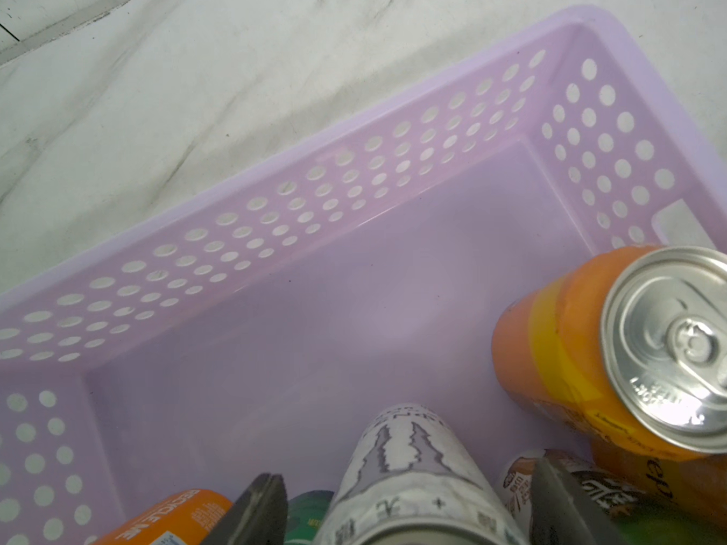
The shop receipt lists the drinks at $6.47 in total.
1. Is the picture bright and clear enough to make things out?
Yes, the light is fairly even and the main objects are easy to make out, though the image is a little soft and grainy.
2. Between the slim silver-white can near column 411, row 515 and the lilac basket near column 244, row 224, which is nearer the lens?
slim silver-white can
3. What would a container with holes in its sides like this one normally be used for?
Storing or carrying items
4. Let me know the depth of the point at column 521, row 487. I need it in centimetres. Round it. Number only.
16
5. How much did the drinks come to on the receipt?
$6.47
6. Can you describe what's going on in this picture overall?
A light purple plastic basket with perforated sides sits on a pale, marble-look surface and holds several colourful cans. The cans are gathered toward the bottom and right of the view, leaving much of the basket floor empty. Dark gripper fingers reach in from the bottom edge, on either side of a white and grey can.
